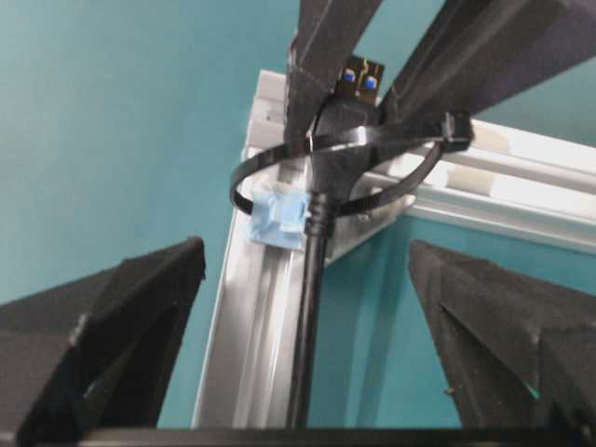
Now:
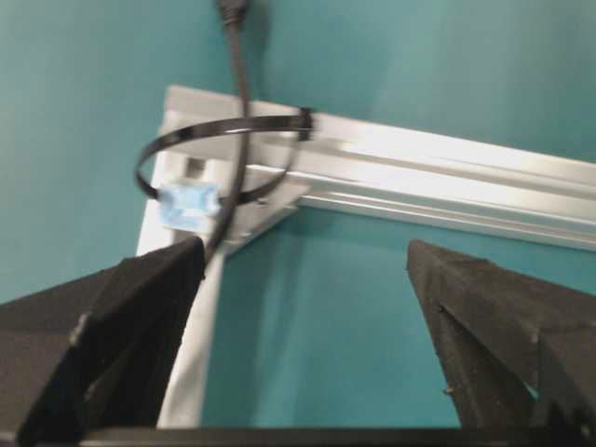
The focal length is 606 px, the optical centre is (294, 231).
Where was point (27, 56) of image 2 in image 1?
[92, 19]
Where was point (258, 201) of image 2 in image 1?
[362, 213]
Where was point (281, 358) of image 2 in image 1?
[374, 395]
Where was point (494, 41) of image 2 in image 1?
out of view
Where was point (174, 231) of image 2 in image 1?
[263, 245]
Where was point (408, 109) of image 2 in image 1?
[528, 103]
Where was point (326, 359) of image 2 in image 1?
[425, 400]
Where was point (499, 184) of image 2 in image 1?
out of view
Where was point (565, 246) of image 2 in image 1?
out of view
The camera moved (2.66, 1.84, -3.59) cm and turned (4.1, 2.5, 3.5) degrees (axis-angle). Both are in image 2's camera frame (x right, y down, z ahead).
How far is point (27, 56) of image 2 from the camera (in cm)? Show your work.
Same point in image 1: (92, 19)
Lens distortion: small
Without the rotation = (92, 19) rotated by (-4.1, -2.5, -3.5) degrees = (56, 77)
Shift in x = 56 - 27 = 29 px
Pixels from centre = 56 - 294 = -238 px
Depth = (focal length * move right - pixels from centre * move ahead) / shift = (606 * 2.66 - (-238) * (-3.59)) / 29 = (1611.96 - 854.42) / 29 = 757.54 / 29 = 26.1 cm
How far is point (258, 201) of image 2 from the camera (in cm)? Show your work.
Same point in image 1: (362, 213)
Lens distortion: small
Without the rotation = (362, 213) rotated by (-4.1, -2.5, -3.5) degrees = (335, 253)
Shift in x = 335 - 258 = 77 px
Pixels from centre = 335 - 294 = 41 px
Depth = (focal length * move right - pixels from centre * move ahead) / shift = (606 * 2.66 - 41 * (-3.59)) / 77 = (1611.96 - (-147.19)) / 77 = 1759.15 / 77 = 22.8 cm
